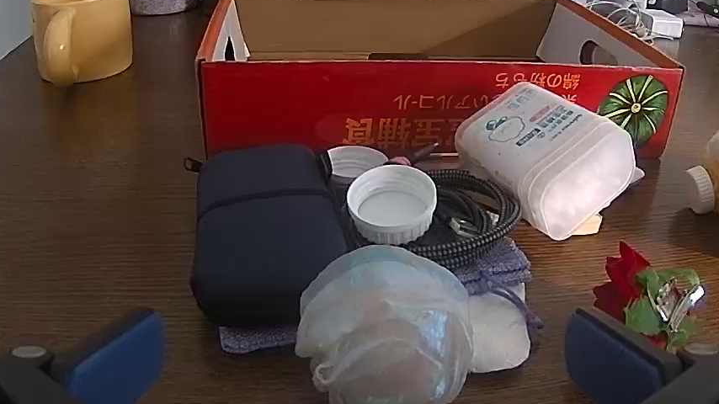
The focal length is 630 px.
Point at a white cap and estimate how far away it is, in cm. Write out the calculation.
Location: (391, 205)
Endpoints: (347, 204), (436, 204)
Apparent span = 436 − 347 = 89 px
Real span ≈ 4.1 cm
Depth = focal length × real span / apparent span = 630 × 4.1 / 89 = 29.0 cm
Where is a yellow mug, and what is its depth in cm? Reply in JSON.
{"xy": [82, 33], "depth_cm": 50.7}
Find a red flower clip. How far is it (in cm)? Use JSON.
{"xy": [652, 296], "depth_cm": 23.3}
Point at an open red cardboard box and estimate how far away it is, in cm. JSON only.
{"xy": [438, 103], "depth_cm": 38.6}
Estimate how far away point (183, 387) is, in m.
0.231
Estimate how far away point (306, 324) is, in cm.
20.6
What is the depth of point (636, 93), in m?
0.402
